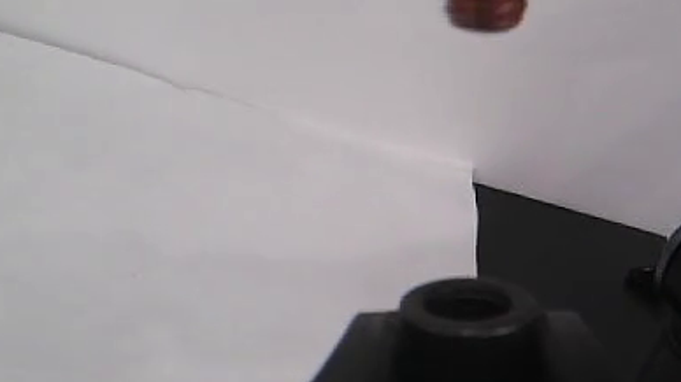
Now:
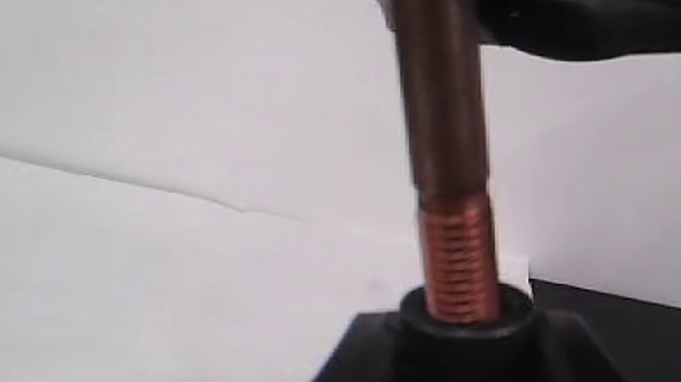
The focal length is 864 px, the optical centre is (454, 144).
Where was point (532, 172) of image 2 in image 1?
[484, 76]
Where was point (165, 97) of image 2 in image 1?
out of view
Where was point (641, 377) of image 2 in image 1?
[574, 285]
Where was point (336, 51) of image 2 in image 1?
out of view
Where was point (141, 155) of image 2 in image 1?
[73, 25]
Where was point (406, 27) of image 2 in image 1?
moved
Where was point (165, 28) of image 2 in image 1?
out of view
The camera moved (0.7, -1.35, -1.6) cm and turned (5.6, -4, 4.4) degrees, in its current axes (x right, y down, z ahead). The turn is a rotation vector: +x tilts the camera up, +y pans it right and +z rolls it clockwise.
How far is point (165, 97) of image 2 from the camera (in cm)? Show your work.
In image 1: out of view, so can't triangulate
Depth ≈ 73.1 cm
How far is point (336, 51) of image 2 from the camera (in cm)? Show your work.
In image 1: out of view, so can't triangulate
Depth ≈ 70.4 cm
